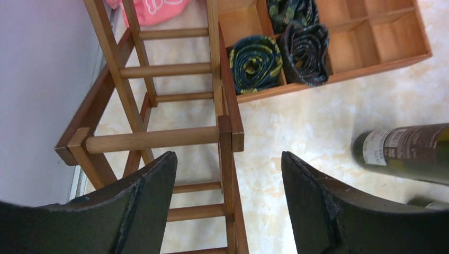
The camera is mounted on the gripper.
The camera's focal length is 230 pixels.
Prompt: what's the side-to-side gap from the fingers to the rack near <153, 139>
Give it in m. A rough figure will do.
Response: Should be 0.05 m to the left.

